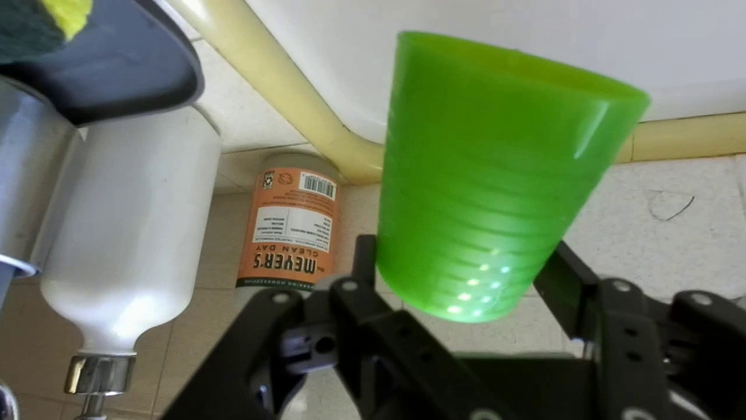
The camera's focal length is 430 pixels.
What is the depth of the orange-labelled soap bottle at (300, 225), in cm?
31.5
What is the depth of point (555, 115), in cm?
9.1
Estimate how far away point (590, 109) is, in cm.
9.0
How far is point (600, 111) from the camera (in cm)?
9.1
